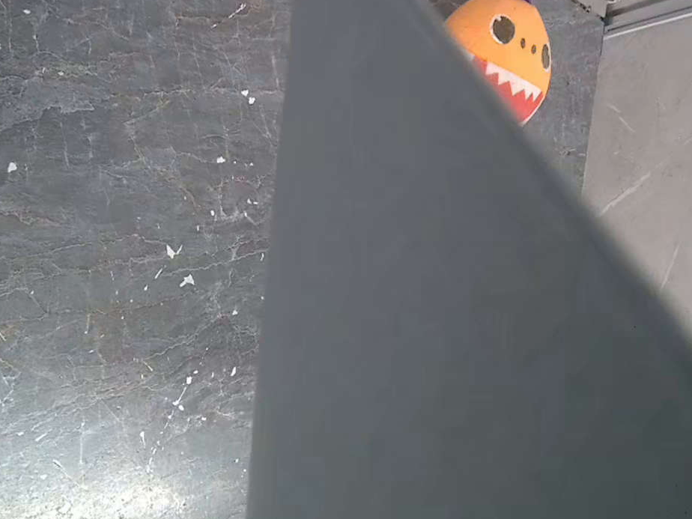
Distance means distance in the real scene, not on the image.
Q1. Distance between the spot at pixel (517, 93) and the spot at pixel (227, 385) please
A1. 336mm

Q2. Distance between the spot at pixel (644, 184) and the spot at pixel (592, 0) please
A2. 236mm

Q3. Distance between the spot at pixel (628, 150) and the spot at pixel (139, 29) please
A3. 645mm

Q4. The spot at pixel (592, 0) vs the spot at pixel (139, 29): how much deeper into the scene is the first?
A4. 328mm

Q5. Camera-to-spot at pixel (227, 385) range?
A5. 401mm

